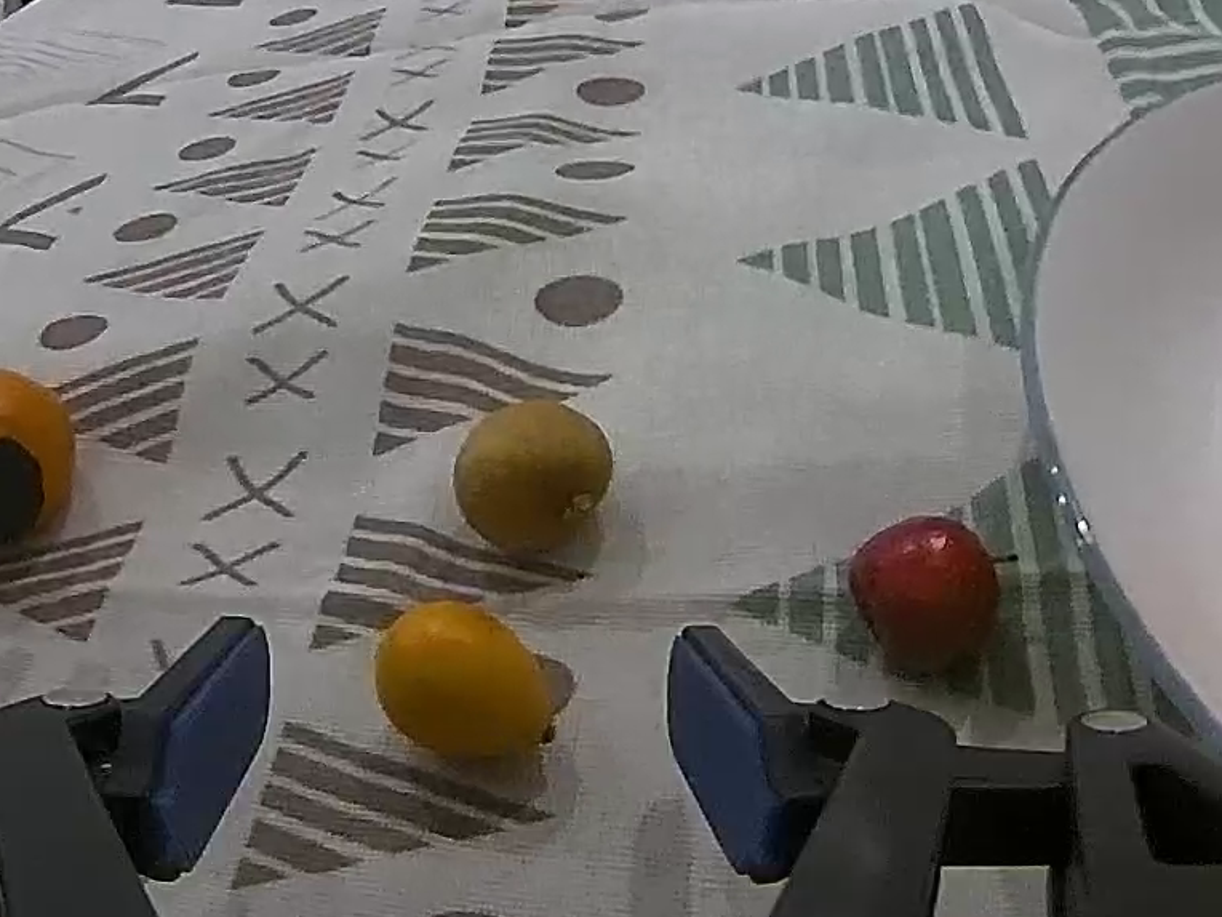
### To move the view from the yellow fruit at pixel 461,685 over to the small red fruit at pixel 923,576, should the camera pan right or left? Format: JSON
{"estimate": "right"}

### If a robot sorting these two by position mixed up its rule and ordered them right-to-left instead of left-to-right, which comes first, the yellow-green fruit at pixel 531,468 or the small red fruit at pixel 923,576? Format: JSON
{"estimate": "the small red fruit"}

